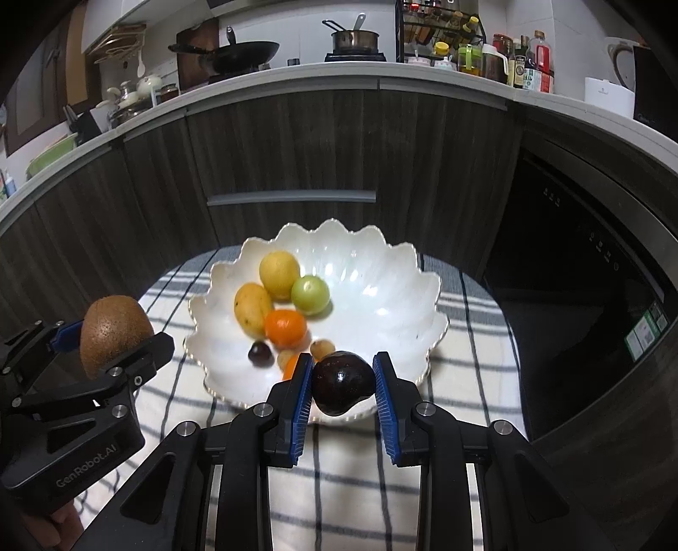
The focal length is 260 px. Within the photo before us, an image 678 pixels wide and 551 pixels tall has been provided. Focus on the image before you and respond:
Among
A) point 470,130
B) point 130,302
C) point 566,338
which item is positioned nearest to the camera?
point 130,302

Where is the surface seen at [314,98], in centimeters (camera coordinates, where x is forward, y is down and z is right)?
(55.0, -50.9, -7.7)

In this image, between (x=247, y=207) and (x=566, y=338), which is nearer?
(x=566, y=338)

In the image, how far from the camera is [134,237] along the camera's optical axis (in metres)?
0.827

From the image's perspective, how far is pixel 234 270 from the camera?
1.082ft

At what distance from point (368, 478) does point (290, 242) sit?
315 mm

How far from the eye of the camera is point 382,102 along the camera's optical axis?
0.541 m

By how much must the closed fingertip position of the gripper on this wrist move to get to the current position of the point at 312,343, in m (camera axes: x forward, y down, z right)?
(0.147, 0.020, -0.034)

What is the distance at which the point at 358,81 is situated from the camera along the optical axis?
1.658 ft

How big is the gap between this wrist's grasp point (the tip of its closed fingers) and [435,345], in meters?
0.131

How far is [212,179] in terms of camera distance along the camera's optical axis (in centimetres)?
74.0

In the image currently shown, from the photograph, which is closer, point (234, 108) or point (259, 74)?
point (259, 74)

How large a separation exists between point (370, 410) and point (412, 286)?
0.170m

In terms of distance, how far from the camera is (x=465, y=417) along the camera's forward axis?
0.754ft

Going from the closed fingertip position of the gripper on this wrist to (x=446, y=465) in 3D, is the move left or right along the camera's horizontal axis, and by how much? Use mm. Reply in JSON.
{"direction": "right", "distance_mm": 24}

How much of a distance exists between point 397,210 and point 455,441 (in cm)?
77.6

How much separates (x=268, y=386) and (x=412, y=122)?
68.1cm

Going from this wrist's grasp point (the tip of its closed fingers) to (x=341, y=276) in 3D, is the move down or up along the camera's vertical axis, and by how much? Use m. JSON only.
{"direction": "up", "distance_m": 0.058}

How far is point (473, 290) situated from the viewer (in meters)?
0.361

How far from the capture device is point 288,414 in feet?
0.244

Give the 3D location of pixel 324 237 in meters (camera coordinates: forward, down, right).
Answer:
(0.372, -0.078, -0.027)

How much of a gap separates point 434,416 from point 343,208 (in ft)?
2.526

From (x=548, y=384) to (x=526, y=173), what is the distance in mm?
523

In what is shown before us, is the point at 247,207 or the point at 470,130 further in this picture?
the point at 247,207

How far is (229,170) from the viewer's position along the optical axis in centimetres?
71.8

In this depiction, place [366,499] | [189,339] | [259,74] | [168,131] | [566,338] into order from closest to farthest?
[366,499]
[189,339]
[566,338]
[259,74]
[168,131]

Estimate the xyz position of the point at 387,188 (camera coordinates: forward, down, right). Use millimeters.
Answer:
(719, -303, 129)
